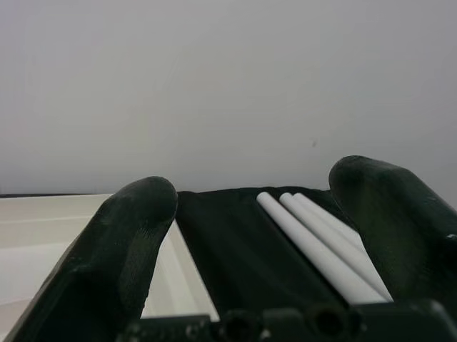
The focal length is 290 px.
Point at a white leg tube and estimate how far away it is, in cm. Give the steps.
Pixel: (330, 241)
Edge pixels: (333, 251), (345, 238)
Span in the image = √((345 - 333)² + (251 - 238)²) = 18 px
Real span ≈ 2.8 cm
Depth = focal length · real span / span in the image = 290 · 2.8 / 18 = 45.1 cm
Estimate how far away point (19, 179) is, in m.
0.44
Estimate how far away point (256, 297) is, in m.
0.36
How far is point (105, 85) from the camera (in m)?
0.44
